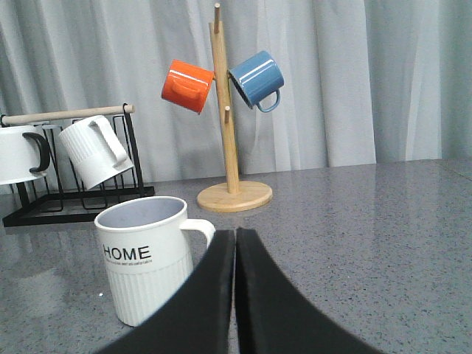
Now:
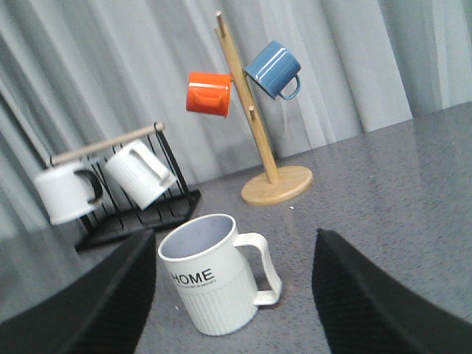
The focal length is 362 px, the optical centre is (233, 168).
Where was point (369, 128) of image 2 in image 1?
[335, 164]
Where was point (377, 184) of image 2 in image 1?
[335, 211]
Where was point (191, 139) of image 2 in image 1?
[157, 135]
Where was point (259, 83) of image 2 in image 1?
[241, 88]
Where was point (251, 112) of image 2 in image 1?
[226, 112]
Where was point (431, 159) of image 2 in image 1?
[388, 199]
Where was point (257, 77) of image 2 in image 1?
[240, 81]
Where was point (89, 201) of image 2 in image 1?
[31, 170]
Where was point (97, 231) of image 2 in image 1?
[33, 209]
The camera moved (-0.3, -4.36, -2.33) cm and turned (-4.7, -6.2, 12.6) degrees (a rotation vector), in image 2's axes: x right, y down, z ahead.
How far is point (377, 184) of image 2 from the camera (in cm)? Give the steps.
Same point in image 1: (335, 211)
Lens distortion: small
Without the rotation = (335, 211) rotated by (4.7, 6.2, -12.6) degrees = (382, 154)
Shift in y = 154 − 184 = -30 px
Pixels from centre = 154 − 168 = -14 px
Depth = (focal length × move down − pixels from centre × move ahead) / shift = (362 × (-4.36) − (-14) × (-2.33)) / (-30) = (-1578.32 − 32.62) / (-30) = -1610.94 / (-30) = 53.7 cm
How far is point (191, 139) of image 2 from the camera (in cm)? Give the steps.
Same point in image 1: (157, 135)
Lens distortion: small
Without the rotation = (157, 135) rotated by (4.7, 6.2, -12.6) degrees = (188, 119)
Shift in y = 119 − 139 = -20 px
Pixels from centre = 119 − 168 = -49 px
Depth = (focal length × move down − pixels from centre × move ahead) / shift = (362 × (-4.36) − (-49) × (-2.33)) / (-20) = (-1578.32 − 114.17) / (-20) = -1692.49 / (-20) = 84.6 cm
